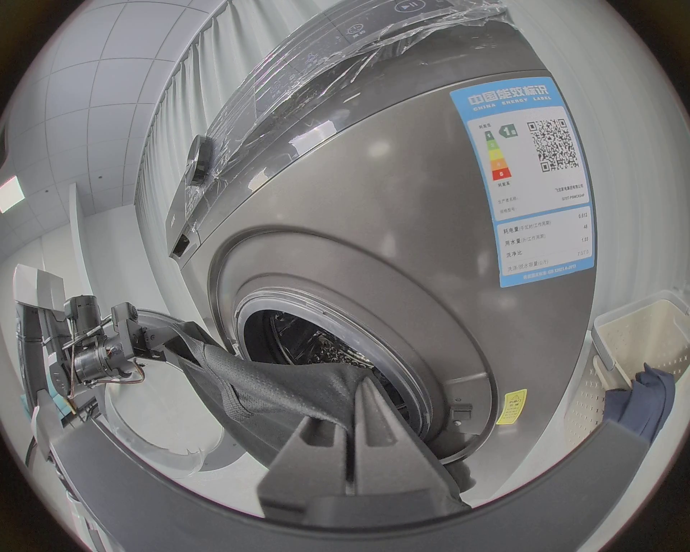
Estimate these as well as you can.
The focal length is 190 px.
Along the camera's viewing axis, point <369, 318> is 14.8 cm out.
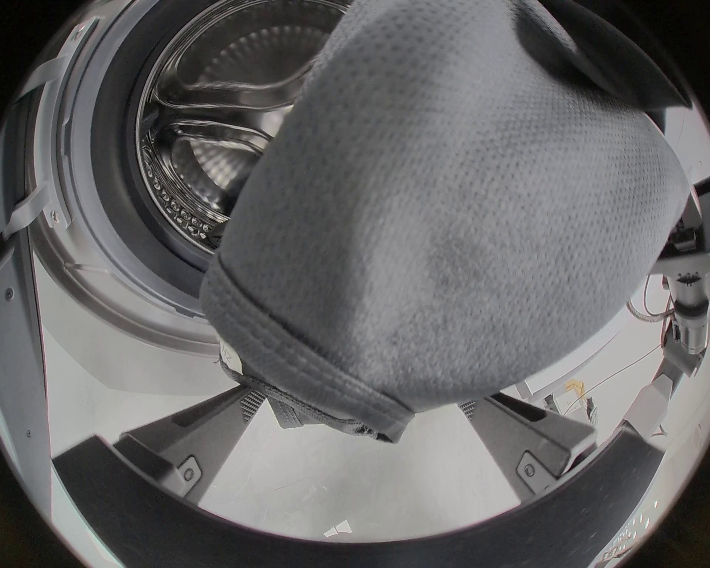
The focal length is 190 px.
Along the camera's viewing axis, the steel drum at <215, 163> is 27.9 cm out.
